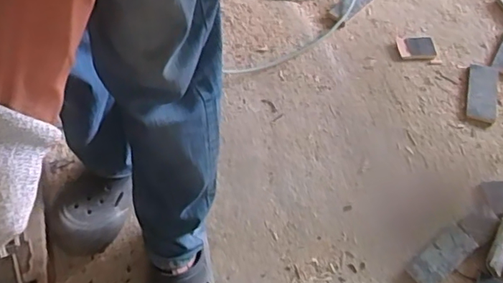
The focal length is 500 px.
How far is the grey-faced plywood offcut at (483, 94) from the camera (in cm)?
124.9
